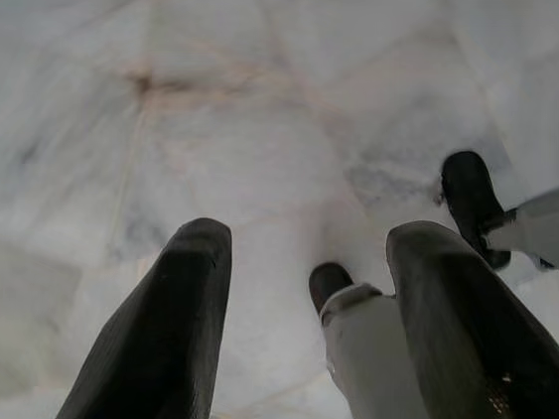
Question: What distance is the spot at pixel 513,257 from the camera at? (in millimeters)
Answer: ~674 mm

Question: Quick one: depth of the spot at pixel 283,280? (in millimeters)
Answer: ~665 mm

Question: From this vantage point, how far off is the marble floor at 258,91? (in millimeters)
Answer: ~649 mm

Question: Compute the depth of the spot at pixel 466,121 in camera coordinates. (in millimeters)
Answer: ~654 mm

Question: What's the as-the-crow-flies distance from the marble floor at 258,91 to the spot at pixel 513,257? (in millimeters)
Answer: ~504 mm

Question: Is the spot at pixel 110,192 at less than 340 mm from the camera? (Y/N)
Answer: N

